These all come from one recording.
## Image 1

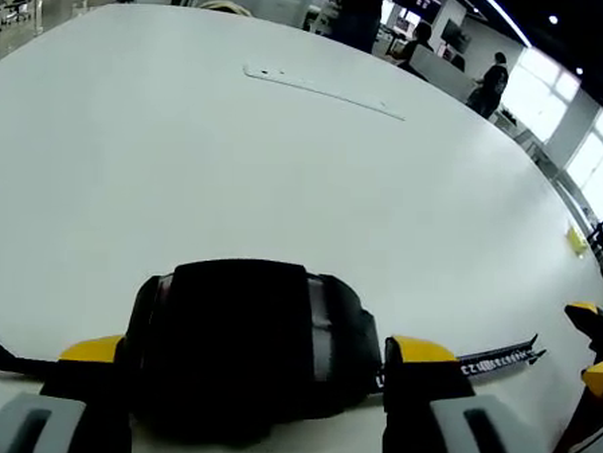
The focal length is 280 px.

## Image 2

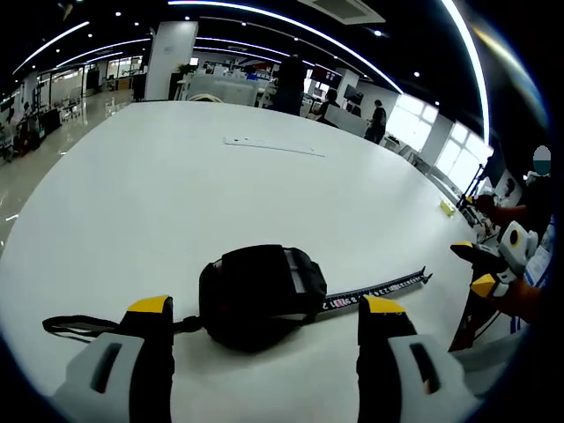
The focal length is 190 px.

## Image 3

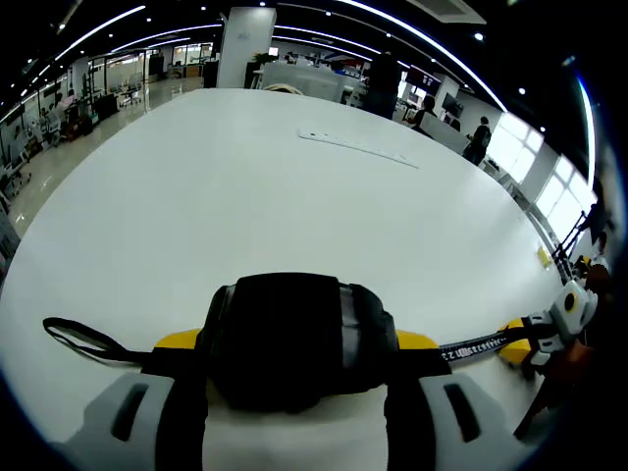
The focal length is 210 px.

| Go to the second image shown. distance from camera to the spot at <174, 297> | 137 mm |
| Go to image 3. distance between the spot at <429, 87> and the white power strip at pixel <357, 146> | 3492 mm |
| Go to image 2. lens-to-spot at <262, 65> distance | 4843 mm |
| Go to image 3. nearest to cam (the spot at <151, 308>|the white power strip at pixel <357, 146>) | the spot at <151, 308> |
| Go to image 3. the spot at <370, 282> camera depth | 176 mm |
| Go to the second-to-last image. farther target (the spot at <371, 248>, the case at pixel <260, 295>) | the spot at <371, 248> |
